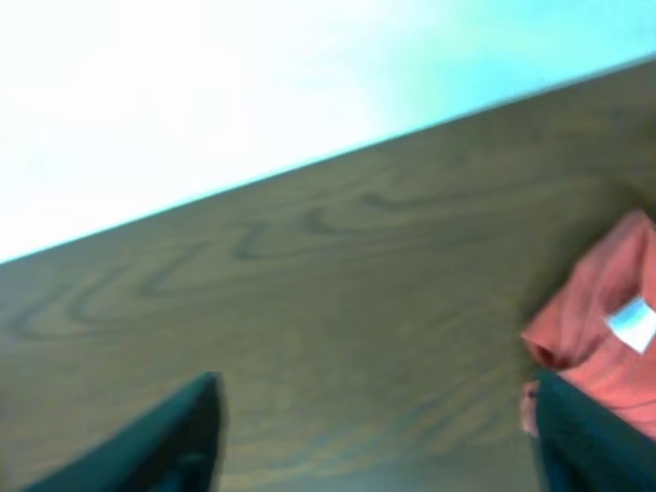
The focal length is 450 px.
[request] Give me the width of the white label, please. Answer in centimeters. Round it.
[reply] 3 centimeters
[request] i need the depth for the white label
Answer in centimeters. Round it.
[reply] 32 centimeters
